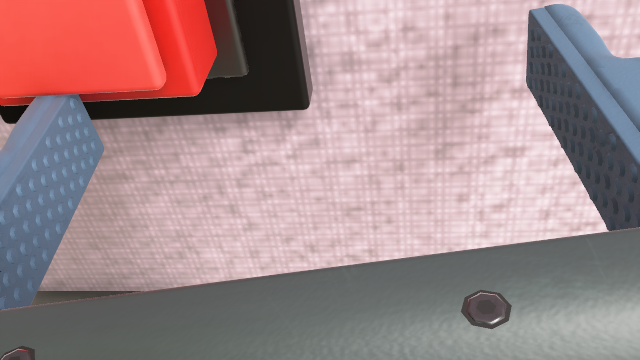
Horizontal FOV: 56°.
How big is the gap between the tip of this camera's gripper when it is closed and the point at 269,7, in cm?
2.4

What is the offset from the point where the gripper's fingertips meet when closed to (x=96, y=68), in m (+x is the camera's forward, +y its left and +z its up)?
(-0.012, 0.047, 0.002)

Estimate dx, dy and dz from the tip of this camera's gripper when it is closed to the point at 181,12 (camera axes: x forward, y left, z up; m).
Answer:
(-0.013, 0.027, 0.014)

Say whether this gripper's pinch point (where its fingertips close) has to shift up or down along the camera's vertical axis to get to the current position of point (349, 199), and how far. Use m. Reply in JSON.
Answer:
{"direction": "down", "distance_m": 0.031}

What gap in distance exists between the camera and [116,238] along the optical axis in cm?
23.9

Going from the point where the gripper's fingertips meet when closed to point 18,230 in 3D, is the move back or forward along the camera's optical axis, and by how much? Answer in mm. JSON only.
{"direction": "back", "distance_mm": 33}

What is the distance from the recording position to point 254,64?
16.9 cm

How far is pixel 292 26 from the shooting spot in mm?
161

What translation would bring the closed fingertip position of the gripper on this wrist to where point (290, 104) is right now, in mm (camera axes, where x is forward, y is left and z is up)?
(26, 4, -2)

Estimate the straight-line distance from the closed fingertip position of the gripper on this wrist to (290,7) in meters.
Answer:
0.022

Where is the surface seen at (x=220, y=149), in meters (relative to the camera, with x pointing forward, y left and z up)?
(0.204, 0.034, 0.010)

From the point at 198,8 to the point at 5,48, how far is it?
1.78 inches

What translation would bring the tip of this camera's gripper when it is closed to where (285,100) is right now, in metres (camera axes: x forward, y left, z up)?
(0.025, 0.005, -0.001)

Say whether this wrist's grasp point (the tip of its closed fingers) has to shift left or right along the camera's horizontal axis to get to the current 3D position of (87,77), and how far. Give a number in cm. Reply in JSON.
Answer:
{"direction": "left", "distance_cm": 5.0}

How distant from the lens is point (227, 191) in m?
0.216

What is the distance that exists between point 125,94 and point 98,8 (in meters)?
0.026

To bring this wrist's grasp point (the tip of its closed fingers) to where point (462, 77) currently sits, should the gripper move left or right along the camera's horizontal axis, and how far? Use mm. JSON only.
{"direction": "right", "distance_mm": 47}

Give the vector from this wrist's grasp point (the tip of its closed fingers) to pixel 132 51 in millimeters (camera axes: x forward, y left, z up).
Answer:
(-16, 37, 5)

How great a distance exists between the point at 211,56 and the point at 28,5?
0.147 ft

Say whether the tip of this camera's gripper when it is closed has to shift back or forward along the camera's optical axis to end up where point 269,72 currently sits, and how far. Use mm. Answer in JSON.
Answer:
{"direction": "forward", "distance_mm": 20}
